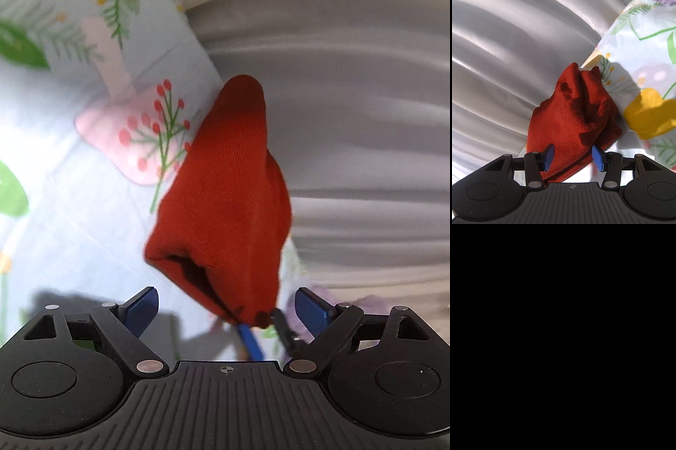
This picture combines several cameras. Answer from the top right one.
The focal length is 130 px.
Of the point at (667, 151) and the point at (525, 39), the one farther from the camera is the point at (525, 39).
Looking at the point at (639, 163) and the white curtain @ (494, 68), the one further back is the white curtain @ (494, 68).
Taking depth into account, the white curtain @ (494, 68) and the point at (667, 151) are 0.517 m apart.
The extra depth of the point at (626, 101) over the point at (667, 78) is 0.055 m.
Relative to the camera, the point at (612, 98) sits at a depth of 0.208 m.
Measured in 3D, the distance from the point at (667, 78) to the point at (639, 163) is 0.129 m.
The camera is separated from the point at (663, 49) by 0.136 m.
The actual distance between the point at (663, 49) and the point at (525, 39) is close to 0.388 m.
